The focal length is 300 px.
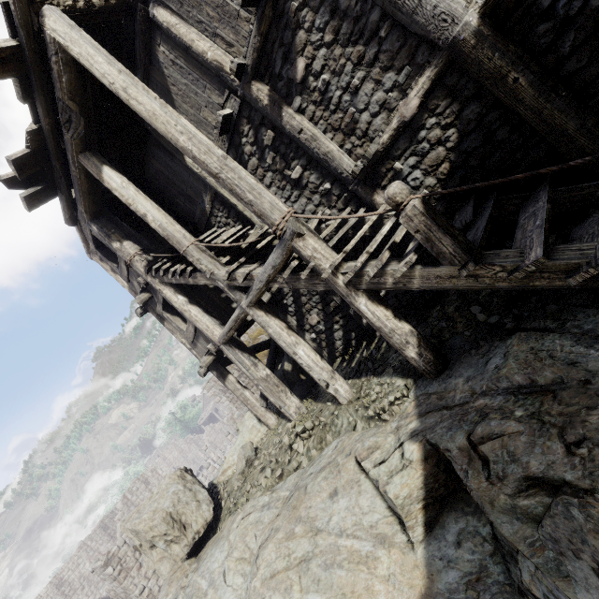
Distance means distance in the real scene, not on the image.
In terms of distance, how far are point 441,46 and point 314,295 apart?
5.61 metres

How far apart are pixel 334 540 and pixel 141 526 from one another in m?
6.03

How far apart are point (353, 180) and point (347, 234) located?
1.11 metres

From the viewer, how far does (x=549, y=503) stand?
2.35 m

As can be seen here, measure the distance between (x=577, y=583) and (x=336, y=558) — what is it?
9.80ft

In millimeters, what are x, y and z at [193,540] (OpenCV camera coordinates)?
(-2621, 5947, 7391)

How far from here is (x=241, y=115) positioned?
249 inches

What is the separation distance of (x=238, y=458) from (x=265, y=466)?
6.19 feet

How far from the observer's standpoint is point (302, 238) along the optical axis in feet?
14.6

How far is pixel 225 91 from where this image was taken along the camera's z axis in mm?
6137

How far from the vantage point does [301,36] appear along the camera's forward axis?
4.92 m

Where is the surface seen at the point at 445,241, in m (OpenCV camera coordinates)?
(1.63, -0.66, 3.36)

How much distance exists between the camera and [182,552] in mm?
7312

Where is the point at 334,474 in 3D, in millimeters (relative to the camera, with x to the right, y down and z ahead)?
(586, 2916, 5004)

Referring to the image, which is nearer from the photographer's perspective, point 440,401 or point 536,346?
point 536,346

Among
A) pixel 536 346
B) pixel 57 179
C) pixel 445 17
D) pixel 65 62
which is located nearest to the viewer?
pixel 536 346

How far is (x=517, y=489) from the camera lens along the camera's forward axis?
256cm

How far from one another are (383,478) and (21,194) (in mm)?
9226

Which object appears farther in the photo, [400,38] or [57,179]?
[57,179]

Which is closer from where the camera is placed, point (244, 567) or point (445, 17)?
point (445, 17)

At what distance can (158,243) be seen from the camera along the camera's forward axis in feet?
36.5

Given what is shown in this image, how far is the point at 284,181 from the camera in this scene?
6699 mm

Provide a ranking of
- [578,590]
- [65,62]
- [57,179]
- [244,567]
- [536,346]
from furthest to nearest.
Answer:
[57,179]
[244,567]
[65,62]
[536,346]
[578,590]
